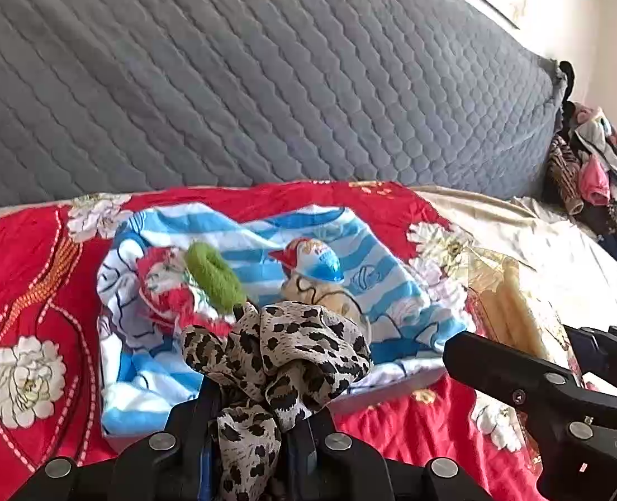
Prompt: Which has the larger distance to the camera, the surface at (494, 156) or the surface at (204, 476)?
Response: surface at (494, 156)

Prompt: If I'm looking through this camera, how far away is the surface at (516, 391)? Use cm. Roughly is fine. Leave out the unit.
Response: 9

Prompt: Work out whether the surface at (436, 372) or the surface at (454, 183) is the more distant one.
Response: surface at (454, 183)

